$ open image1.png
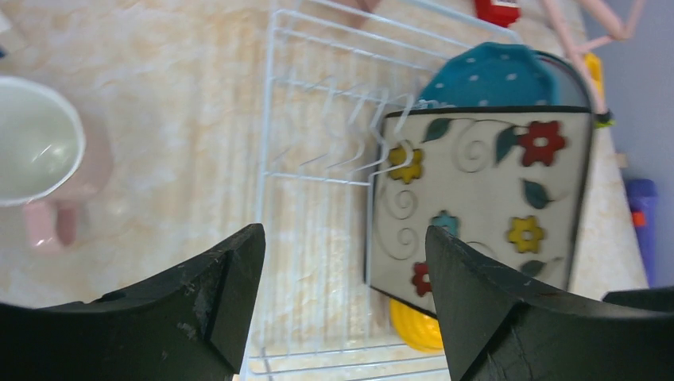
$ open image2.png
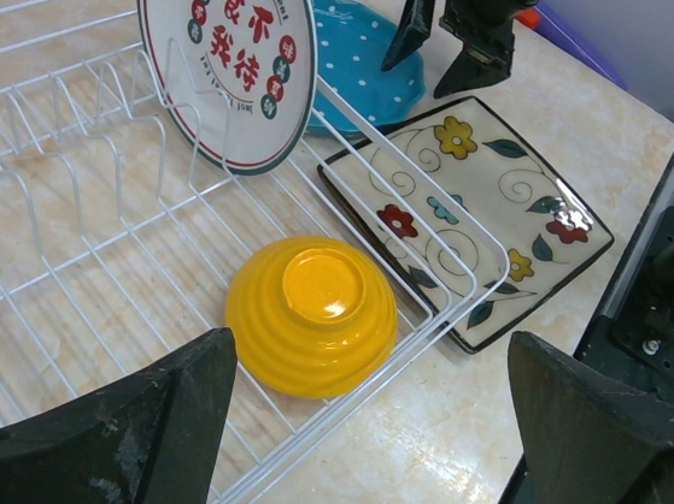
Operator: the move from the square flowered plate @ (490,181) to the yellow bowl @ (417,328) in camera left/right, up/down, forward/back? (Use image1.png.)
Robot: Left by 5.3 cm, down by 16.5 cm and forward by 6.7 cm
